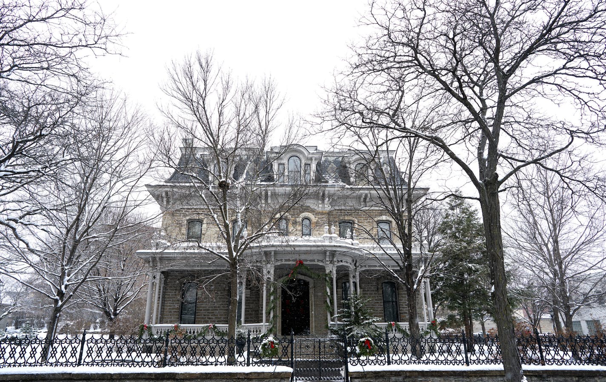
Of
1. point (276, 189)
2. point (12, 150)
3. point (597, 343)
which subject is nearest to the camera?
point (12, 150)

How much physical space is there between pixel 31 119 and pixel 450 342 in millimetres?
11373

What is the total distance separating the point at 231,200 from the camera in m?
13.0

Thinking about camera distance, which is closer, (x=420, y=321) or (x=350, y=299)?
(x=350, y=299)

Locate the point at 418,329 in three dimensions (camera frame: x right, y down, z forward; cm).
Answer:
(418, 502, 1305)

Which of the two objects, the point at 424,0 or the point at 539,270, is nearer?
the point at 424,0

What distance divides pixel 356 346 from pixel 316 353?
6.37 feet

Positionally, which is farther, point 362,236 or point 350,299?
point 362,236

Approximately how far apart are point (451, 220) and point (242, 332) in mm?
13337

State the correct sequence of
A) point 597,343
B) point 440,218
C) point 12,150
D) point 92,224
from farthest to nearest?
point 440,218, point 92,224, point 597,343, point 12,150

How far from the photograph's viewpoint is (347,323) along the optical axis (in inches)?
539

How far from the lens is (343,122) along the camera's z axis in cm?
909

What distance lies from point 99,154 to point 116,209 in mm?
10779

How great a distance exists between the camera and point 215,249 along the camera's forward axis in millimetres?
16984

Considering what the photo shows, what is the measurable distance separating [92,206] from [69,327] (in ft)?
71.7

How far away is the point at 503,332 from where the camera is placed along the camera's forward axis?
22.9ft

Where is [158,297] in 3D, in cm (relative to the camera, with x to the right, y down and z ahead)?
(-690, 508, 1717)

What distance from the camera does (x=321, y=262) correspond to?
1655 cm

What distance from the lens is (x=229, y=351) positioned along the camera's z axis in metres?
9.31

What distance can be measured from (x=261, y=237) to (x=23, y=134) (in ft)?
34.5

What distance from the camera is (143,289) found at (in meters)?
29.9

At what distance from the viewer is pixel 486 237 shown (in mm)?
7578

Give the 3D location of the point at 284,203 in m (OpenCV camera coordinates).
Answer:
(-0.65, 0.43, 12.73)
